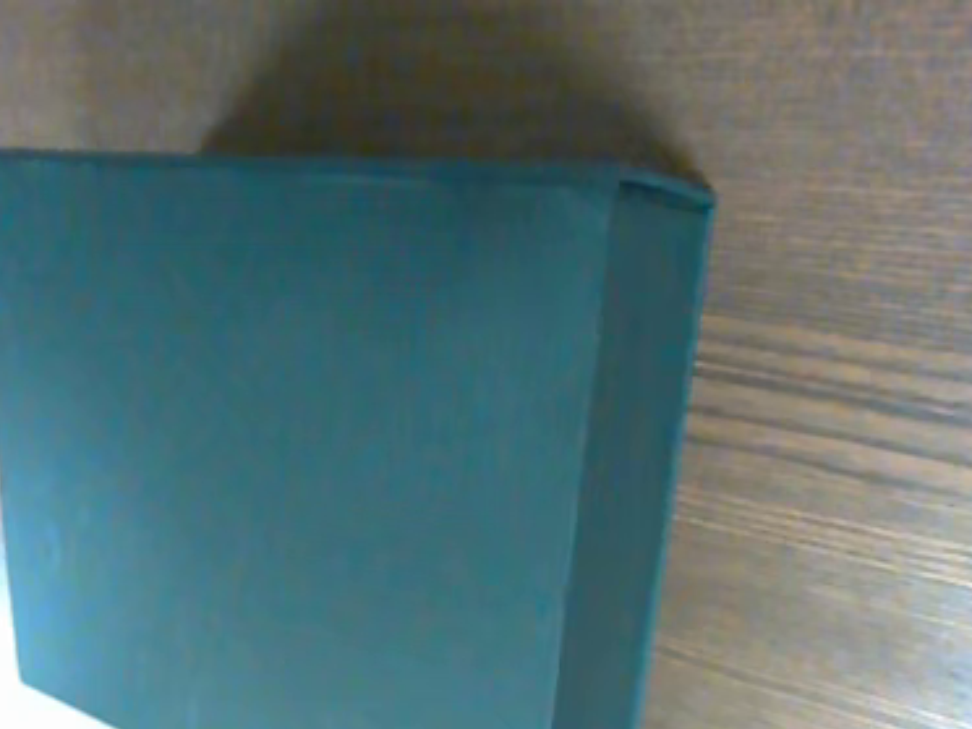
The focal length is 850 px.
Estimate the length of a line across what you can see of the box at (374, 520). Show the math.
Real size ≈ 21.3 cm
Opposite edges: (3, 511), (663, 527)
Size in the image = √((663 - 3)² + (527 - 511)²) = 660 px
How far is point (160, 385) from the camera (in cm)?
23.2
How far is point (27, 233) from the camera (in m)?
0.247
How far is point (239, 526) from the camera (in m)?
0.229
